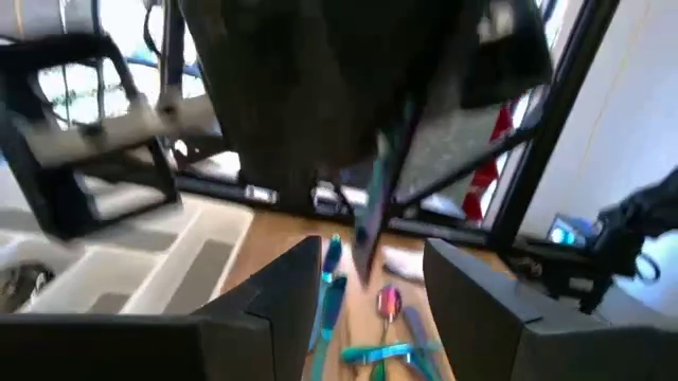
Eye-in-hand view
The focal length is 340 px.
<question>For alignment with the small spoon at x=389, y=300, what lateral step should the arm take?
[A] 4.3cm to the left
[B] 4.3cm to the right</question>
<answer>B</answer>
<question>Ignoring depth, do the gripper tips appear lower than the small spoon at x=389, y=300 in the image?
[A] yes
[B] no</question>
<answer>B</answer>
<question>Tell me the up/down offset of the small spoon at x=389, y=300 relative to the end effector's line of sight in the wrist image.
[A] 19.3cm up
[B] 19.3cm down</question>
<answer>B</answer>
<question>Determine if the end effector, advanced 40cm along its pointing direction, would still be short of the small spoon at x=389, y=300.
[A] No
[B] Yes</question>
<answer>A</answer>
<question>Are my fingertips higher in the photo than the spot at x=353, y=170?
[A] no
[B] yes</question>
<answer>A</answer>
